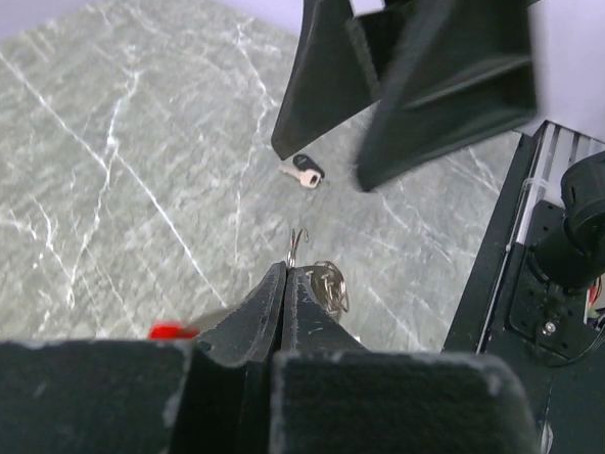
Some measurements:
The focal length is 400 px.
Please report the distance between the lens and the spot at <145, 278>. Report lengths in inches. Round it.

About 15 in

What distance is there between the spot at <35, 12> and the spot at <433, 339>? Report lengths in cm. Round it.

About 71 cm

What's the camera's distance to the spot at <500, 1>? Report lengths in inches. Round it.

About 6 in

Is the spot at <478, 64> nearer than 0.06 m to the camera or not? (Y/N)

N

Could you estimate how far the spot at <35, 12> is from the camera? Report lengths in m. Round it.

About 0.60 m

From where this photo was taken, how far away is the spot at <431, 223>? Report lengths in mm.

About 462 mm

